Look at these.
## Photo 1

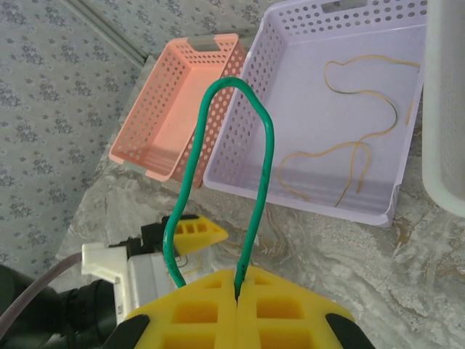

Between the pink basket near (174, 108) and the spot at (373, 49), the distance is 420 mm.
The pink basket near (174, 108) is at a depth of 659 mm.
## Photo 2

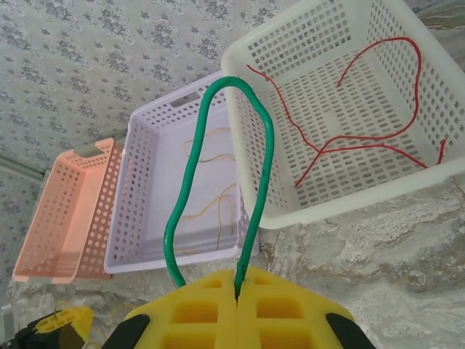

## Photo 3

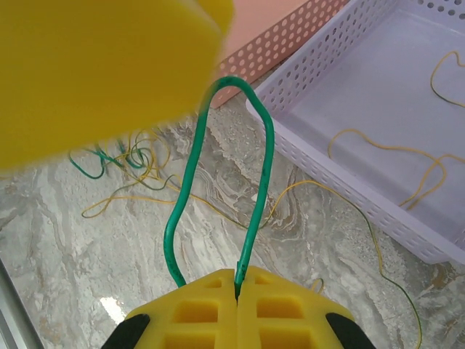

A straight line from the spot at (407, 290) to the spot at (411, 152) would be 157 mm long.
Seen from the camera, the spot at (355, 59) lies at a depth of 407 mm.
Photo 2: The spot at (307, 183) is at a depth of 433 mm.
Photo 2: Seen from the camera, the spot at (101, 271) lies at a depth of 533 mm.
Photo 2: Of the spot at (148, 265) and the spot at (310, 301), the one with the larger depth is the spot at (148, 265).
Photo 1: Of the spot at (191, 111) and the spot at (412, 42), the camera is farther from the spot at (191, 111).
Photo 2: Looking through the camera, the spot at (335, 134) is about 441 mm away.
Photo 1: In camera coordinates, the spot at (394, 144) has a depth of 372 mm.
